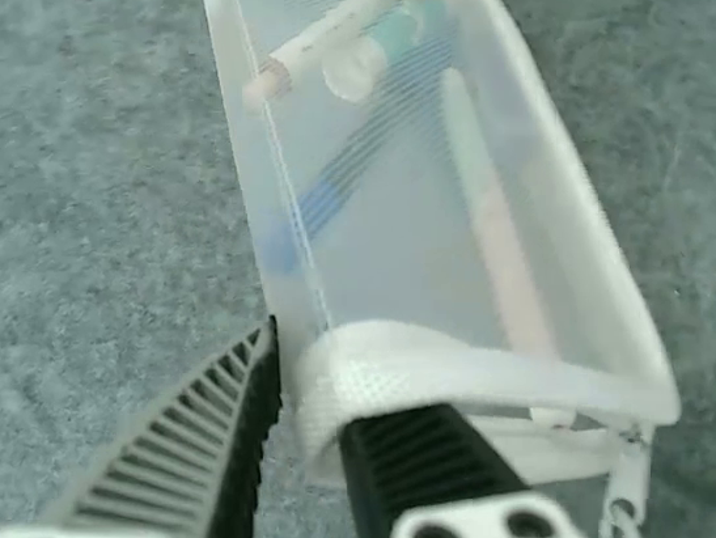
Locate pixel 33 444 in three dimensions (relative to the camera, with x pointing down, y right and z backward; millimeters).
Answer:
(77, -143, -259)

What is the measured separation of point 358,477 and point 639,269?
0.23m

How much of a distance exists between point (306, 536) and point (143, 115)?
0.20m

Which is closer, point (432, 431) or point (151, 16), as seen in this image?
point (432, 431)

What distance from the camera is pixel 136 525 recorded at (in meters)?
0.08

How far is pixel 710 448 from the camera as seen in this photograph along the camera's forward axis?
0.28m

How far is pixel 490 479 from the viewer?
3.30 inches

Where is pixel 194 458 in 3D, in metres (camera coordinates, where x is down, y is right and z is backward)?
(0.029, -0.025, -0.088)

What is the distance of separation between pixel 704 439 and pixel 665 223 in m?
0.10

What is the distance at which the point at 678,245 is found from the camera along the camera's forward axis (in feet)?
0.92

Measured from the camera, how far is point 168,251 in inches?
10.32

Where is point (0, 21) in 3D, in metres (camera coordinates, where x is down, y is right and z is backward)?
(-0.106, -0.154, -0.252)

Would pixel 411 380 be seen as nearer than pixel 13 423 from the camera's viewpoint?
Yes

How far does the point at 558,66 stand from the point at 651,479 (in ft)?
0.65

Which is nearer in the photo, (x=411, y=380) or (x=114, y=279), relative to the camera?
(x=411, y=380)

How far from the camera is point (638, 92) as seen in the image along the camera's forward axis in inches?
11.13

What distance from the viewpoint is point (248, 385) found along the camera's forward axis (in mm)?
107

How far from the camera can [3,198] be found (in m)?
0.26

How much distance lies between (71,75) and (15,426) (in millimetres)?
155

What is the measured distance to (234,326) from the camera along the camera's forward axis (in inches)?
10.46
